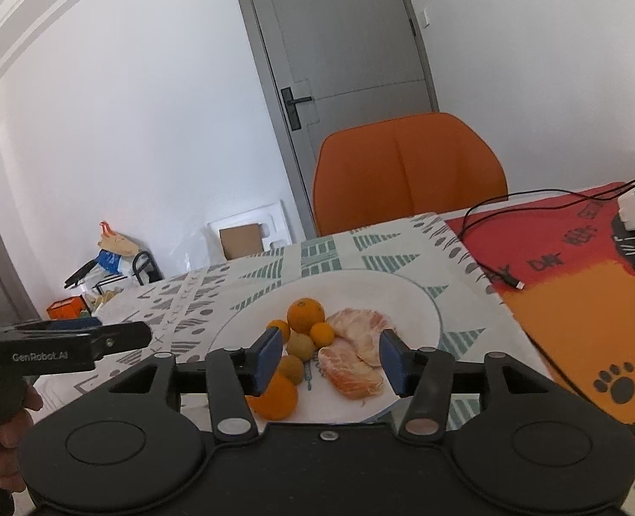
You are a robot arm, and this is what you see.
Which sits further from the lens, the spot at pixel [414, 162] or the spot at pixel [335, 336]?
The spot at pixel [414, 162].
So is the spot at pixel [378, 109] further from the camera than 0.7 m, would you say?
Yep.
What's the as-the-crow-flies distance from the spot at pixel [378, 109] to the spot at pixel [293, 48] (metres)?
0.56 m.
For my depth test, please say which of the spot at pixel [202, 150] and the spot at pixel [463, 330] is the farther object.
The spot at pixel [202, 150].
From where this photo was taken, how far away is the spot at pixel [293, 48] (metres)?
1.39 m.
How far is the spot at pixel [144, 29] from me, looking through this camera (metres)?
1.29 m.
